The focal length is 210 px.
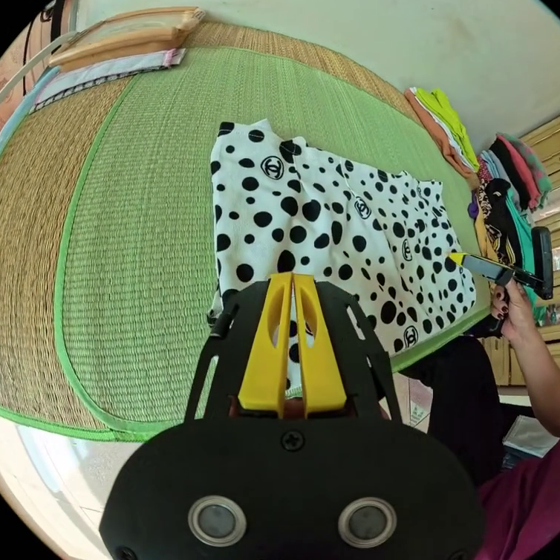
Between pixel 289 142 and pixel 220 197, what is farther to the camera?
pixel 289 142

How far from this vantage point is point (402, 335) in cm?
30.6

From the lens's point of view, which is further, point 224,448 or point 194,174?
point 194,174

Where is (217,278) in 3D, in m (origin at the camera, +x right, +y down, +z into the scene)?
(-0.079, -0.003, 0.256)

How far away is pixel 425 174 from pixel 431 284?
0.416 meters

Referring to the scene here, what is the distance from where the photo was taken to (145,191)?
0.248m

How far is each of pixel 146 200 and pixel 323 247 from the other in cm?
25.9

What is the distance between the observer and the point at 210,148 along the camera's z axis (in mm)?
298

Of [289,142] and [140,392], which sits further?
[289,142]

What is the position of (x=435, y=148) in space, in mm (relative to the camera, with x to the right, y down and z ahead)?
(683, -595, 660)

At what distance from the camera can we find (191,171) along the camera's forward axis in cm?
27.8

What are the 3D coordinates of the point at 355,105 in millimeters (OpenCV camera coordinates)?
(223, -542, 487)

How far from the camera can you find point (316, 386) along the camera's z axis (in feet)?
0.214

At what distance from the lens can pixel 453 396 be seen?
0.399 m

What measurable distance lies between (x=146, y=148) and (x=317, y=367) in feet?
1.265

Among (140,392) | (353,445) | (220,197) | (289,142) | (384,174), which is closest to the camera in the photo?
(353,445)

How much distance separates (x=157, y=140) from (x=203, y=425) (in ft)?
1.296

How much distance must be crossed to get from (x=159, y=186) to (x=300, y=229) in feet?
0.708

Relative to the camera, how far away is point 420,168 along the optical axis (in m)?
0.538

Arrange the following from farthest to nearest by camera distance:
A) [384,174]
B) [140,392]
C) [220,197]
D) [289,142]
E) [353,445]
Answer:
1. [384,174]
2. [289,142]
3. [220,197]
4. [140,392]
5. [353,445]

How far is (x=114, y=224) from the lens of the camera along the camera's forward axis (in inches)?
8.85

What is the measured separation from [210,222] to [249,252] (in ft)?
0.250

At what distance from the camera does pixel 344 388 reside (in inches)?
2.52
